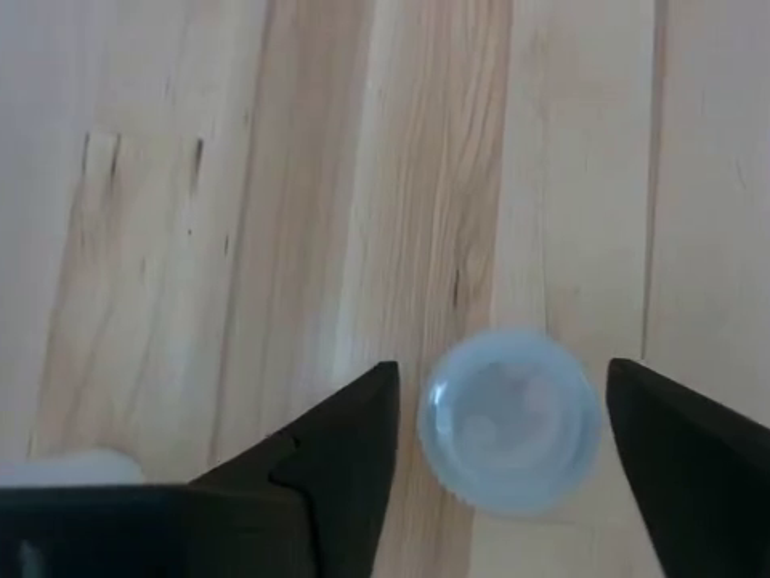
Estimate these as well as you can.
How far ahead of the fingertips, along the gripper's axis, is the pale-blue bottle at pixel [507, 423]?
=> The approach-axis offset between the TCP and the pale-blue bottle at pixel [507, 423] is 2.1 cm.
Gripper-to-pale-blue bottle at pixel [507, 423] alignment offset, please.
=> For a straight-on approach to the pale-blue bottle at pixel [507, 423], shift the end effector 0.4 cm to the right and 2.3 cm down.
